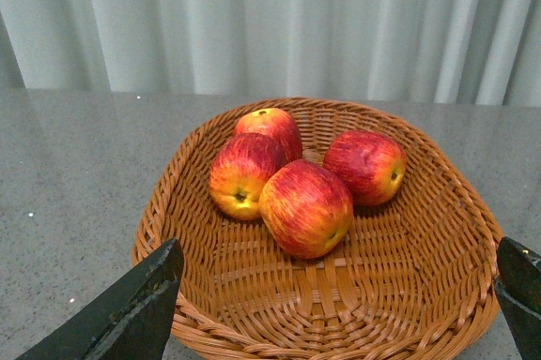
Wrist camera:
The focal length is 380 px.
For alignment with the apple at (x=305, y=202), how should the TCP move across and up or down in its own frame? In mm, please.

The in-plane displacement from the gripper axis to the apple at (x=305, y=202) amounts to 5 millimetres to the left and 83 millimetres down.

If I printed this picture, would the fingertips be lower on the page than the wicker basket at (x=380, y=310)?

No.

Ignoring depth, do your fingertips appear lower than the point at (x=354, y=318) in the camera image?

No.

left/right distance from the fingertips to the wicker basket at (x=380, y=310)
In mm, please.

To be in line with the wicker basket, the fingertips should slide 45 millimetres to the right.

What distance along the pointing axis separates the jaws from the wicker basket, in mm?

Along the tool axis, the wicker basket sits beyond the tool tip by 91 millimetres.

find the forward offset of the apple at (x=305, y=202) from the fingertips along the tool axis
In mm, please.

Measured along the approach axis, the fingertips are short of the apple at (x=305, y=202) by 135 millimetres.

